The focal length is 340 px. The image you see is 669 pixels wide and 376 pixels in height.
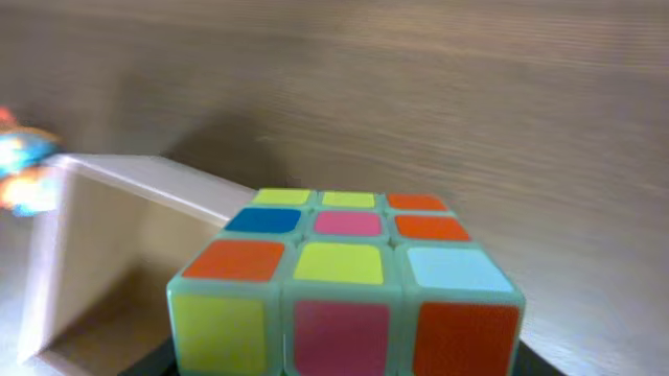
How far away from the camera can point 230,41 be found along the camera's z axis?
12.79 inches

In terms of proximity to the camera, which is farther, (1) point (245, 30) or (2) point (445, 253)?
(1) point (245, 30)

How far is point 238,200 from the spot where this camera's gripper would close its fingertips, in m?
0.205

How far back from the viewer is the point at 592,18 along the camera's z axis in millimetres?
236

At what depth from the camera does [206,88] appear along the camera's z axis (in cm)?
33.7

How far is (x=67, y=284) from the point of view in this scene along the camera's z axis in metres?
0.308

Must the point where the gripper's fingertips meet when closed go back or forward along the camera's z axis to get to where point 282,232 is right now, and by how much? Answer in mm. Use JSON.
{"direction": "back", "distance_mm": 21}

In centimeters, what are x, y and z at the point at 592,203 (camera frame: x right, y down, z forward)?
(18.9, 1.2, 24.4)

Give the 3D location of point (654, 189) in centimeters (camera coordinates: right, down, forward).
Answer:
(22.3, 0.2, 23.2)

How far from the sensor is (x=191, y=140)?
13.63 inches

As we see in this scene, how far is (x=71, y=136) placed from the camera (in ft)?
1.308

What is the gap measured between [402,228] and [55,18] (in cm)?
50.7

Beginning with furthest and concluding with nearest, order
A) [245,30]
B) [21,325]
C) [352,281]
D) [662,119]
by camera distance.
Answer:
[21,325]
[245,30]
[662,119]
[352,281]

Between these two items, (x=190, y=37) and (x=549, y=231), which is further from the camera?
(x=190, y=37)

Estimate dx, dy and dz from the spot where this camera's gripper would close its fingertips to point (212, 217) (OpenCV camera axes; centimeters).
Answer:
(-7.9, -1.4, 13.1)

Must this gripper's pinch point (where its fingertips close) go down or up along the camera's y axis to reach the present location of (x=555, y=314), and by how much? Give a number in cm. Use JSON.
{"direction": "down", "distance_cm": 6.3}

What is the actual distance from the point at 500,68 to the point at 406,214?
8.75 inches

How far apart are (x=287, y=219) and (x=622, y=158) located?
0.877 ft

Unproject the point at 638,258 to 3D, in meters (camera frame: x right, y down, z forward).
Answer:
(0.217, 0.051, 0.237)

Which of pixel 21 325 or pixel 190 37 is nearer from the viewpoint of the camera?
pixel 190 37

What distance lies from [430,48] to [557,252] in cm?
18.5

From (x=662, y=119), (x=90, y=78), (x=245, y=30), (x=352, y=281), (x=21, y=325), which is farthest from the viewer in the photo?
(x=21, y=325)

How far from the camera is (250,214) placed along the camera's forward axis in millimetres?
84

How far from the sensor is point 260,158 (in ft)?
1.061

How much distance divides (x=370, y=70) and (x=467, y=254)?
246 millimetres

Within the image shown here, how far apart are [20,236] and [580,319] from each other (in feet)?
2.036

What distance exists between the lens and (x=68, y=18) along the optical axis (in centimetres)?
38.7
